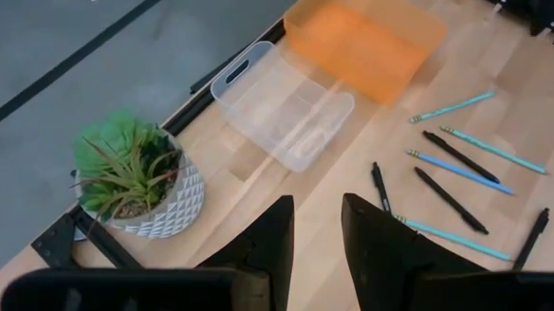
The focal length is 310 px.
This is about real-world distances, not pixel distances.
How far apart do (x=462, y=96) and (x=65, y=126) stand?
163.7 centimetres

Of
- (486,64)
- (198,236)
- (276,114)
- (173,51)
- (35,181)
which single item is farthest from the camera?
(173,51)

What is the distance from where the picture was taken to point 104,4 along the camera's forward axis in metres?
1.80

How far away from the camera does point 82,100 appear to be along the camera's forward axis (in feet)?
5.04

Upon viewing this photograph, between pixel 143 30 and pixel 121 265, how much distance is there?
1626mm

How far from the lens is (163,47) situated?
167.2 cm

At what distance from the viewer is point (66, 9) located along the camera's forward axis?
178.0 cm

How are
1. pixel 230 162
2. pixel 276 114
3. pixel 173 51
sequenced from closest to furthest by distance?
pixel 230 162 → pixel 276 114 → pixel 173 51

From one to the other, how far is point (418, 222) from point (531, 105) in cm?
33.6

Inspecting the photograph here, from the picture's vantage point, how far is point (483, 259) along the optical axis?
44.9cm

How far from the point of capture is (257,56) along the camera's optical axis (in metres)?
0.53

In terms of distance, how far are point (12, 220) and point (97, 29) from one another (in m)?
1.07

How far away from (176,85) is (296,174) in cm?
126.1

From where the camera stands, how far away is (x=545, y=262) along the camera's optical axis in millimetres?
447

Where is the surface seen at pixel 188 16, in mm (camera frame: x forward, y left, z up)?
(1759, 506, 794)

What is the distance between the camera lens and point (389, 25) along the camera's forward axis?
0.63m

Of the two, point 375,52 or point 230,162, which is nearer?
point 230,162

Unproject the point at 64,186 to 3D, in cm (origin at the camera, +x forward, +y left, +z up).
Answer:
(135.9, 93.3, -13.6)

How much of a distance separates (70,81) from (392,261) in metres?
1.91

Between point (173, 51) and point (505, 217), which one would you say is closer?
point (505, 217)

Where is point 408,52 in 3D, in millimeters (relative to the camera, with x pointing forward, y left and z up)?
(607, -263, 206)

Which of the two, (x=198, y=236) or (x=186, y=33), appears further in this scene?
(x=186, y=33)

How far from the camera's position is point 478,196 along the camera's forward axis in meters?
0.49
